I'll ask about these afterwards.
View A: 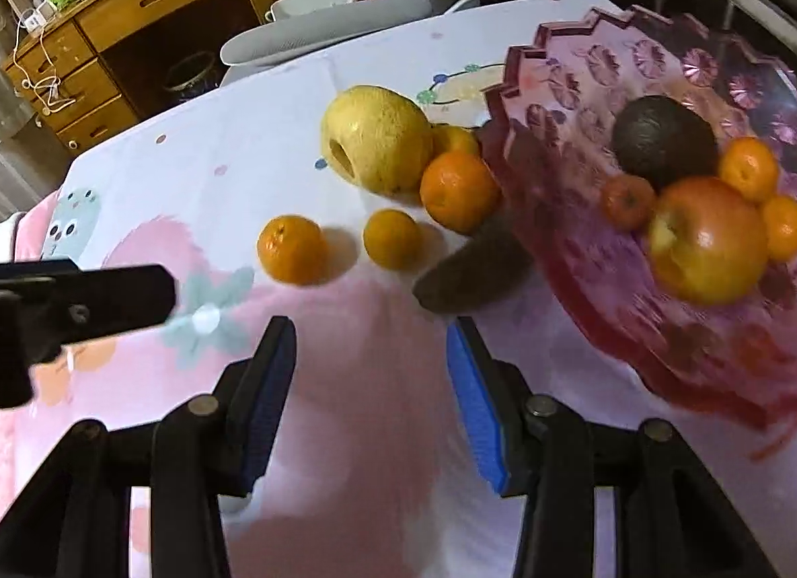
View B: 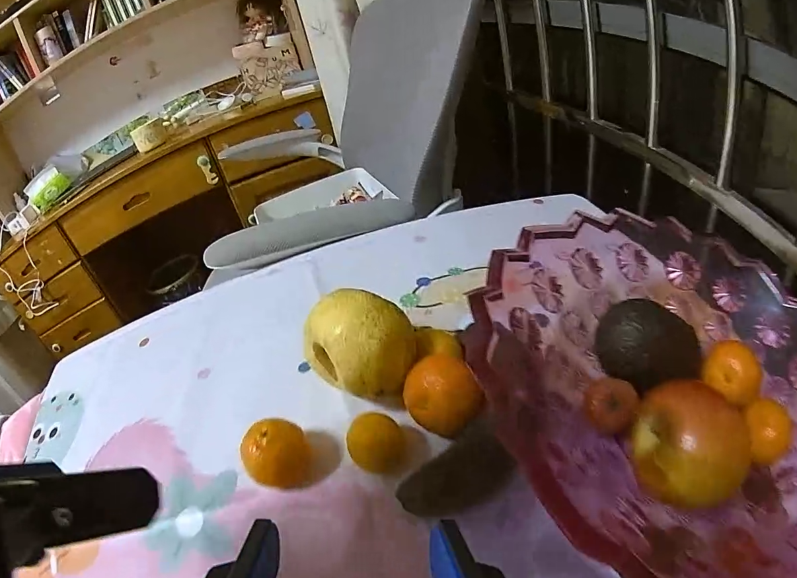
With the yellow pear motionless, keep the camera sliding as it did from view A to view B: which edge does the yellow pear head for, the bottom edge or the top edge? The bottom edge.
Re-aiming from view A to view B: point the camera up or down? Up.
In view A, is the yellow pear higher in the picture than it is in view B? Yes.
